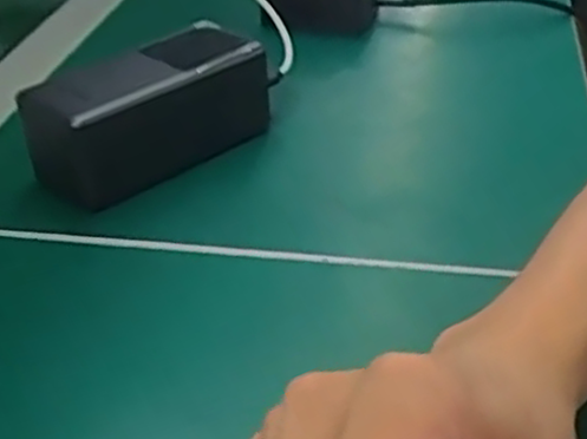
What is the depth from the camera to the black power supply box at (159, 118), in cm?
45.9
